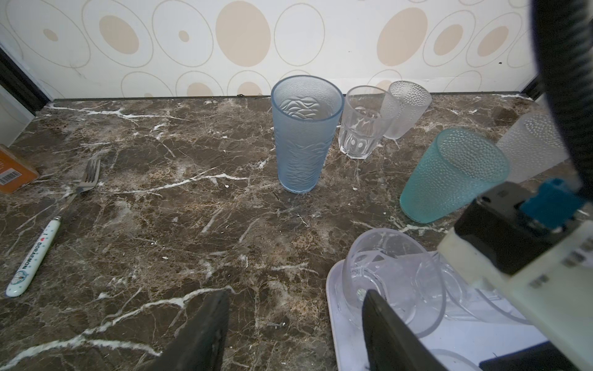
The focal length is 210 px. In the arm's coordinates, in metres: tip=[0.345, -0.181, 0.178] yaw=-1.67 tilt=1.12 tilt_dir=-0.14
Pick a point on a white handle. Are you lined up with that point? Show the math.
White handle: at (48, 237)
Going straight down, the gripper lands at: (279, 335)
Offset right in the picture: about -0.291 m
Offset up in the picture: about 0.096 m
Picture right, in the arm's axes = (cos(yaw), sin(yaw)) = (cos(-1.67), sin(-1.67)) = (-0.099, -0.995)
Picture up, in the arm's axes = (-sin(yaw), cos(yaw)) = (0.995, -0.099)
Move = offset right * picture right + offset up * picture up = -0.291 * (-0.099, -0.995) + 0.096 * (0.995, -0.099) = (0.124, 0.280) m
Goal = tip + move = (0.345, -0.181) + (0.124, 0.280) = (0.469, 0.099) m
Length of the move = sqrt(0.124^2 + 0.280^2) = 0.306 m
Lined up (within 0.02 m)? 0.306 >= 0.02, so no
